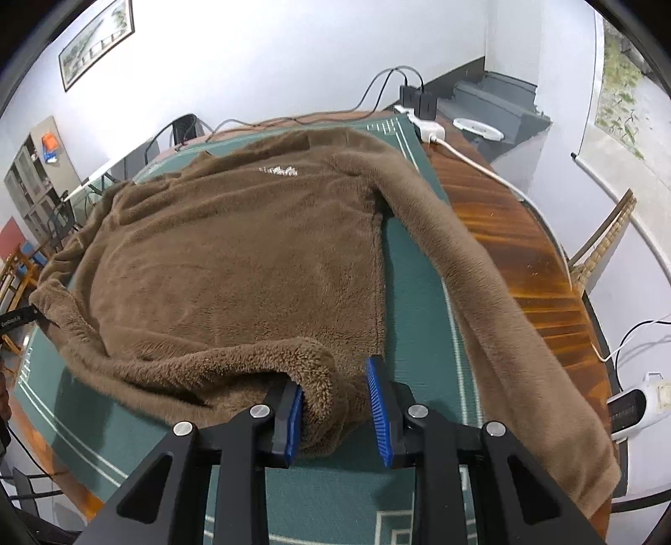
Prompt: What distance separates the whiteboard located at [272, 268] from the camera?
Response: whiteboard not found

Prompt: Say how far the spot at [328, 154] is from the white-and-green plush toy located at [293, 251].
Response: can't see any white-and-green plush toy

Prompt: Point to the green mat.
Response: [424, 302]

